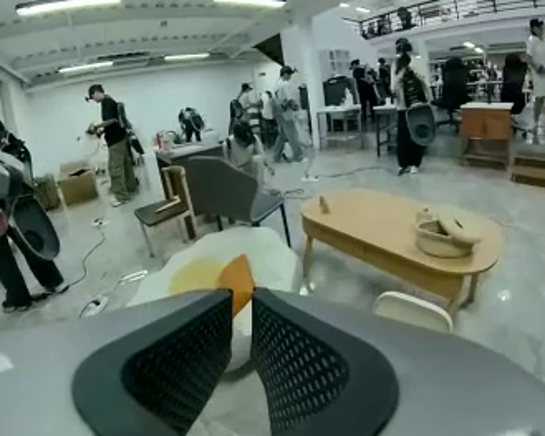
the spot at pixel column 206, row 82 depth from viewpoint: 15.3 ft
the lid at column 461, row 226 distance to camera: 2.7 ft
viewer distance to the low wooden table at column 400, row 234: 3.4 ft
